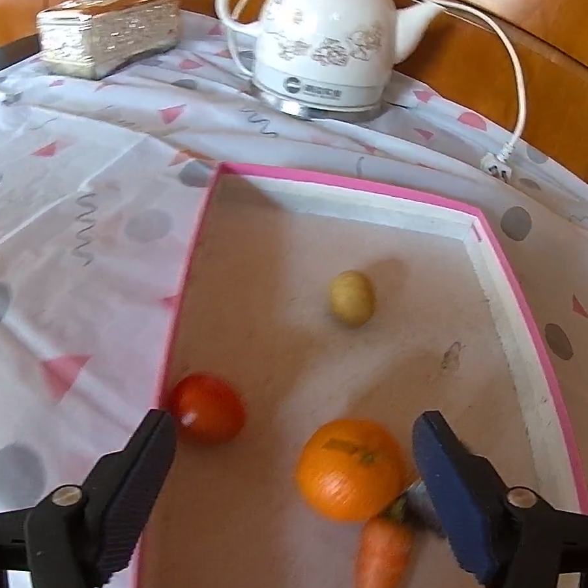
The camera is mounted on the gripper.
Query: I need the 3D location of the brownish-yellow kiwi in the camera's coordinate frame (x right, y down, z forward). What is it in cm?
Result: 2.9, -0.4, 19.6
Query: Give the position of the white kettle in the camera frame (x right, y down, z forward), in cm.
Result: 3.0, -23.8, 31.4
Query: I need the 3D location of the carrot in the camera's coordinate frame (x right, y down, z forward). What is it in cm?
Result: 3.1, 9.9, 11.8
